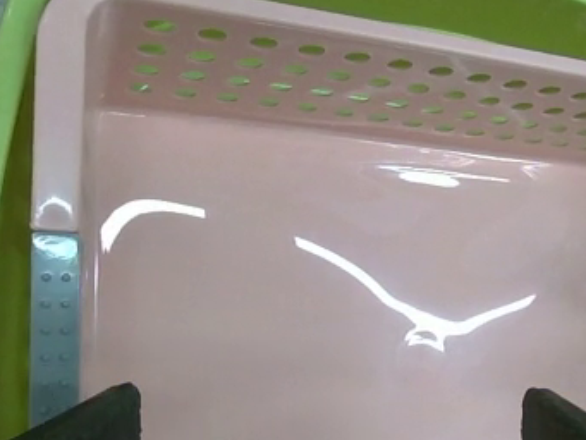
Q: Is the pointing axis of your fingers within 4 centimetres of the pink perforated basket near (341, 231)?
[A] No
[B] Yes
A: [A] No
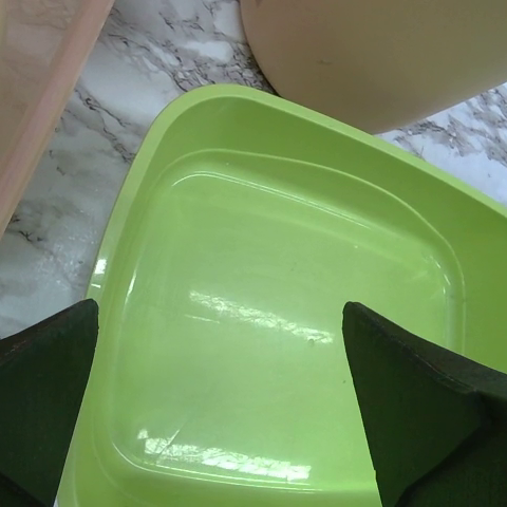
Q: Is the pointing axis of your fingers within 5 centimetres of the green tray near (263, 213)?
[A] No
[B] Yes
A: [A] No
